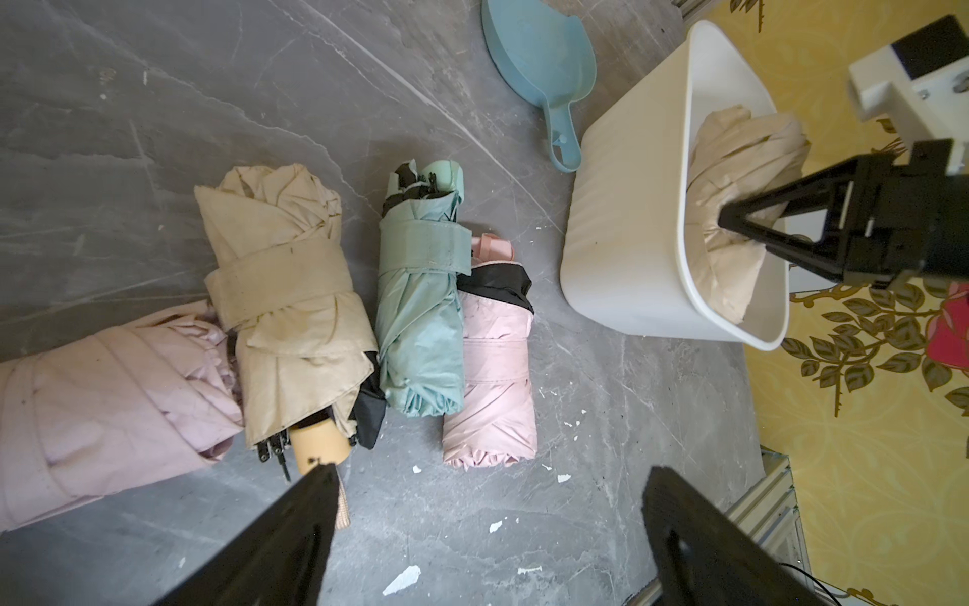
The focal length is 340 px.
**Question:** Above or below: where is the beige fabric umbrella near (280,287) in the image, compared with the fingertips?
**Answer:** Above.

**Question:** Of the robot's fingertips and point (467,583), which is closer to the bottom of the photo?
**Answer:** Point (467,583).

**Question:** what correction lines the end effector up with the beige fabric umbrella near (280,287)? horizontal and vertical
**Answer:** 4.2in left, 0.5in up.

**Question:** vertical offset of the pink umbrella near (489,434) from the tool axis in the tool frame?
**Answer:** 3.9in down.

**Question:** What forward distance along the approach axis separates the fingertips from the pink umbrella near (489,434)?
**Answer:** Approx. 4.1in.

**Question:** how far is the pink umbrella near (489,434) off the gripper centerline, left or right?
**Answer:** 0.1in right.

